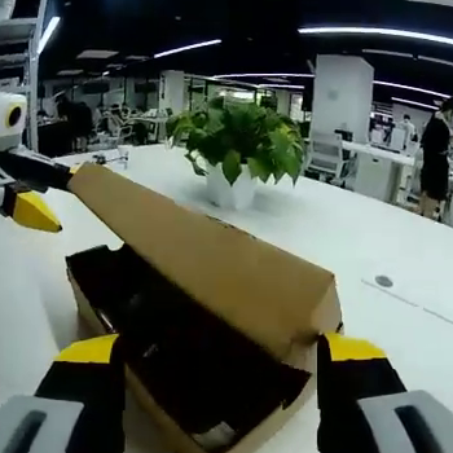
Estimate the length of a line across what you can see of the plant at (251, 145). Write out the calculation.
True size ~ 35.2 cm
Edges: (172, 133), (303, 154)
Size in the image = sqrt((303 - 172)**2 + (154 - 133)**2) = 133 px
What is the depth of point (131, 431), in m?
0.19
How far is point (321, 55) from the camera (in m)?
4.71
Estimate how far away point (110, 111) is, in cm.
559.4
